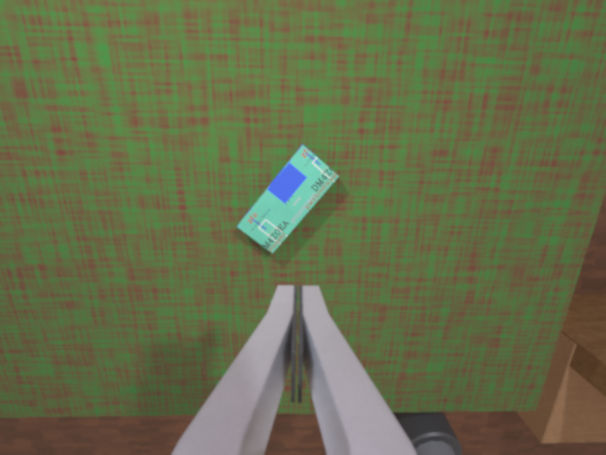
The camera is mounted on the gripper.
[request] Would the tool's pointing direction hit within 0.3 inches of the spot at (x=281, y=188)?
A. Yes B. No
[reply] B.
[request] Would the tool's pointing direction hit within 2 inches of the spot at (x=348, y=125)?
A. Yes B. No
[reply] B.
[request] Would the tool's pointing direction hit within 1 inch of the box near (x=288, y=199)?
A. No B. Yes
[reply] B.
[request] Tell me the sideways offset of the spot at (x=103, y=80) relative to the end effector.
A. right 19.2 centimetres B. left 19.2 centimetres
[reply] B.
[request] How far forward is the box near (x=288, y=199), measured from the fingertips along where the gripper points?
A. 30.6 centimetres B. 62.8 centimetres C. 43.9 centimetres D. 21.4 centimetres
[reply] D.
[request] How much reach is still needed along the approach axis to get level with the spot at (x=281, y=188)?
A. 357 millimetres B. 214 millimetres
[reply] B.
